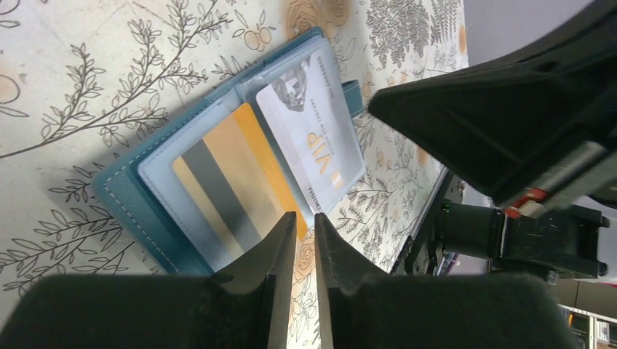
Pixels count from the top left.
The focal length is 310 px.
**Along the camera's axes (x right, y up, z backward), how many millimetres is the pale credit card from the gripper's fingertips in x, in y, and in z? Make each value positive if it lies on that axis's positive side of the fingertips.**
(-3, 59, -18)

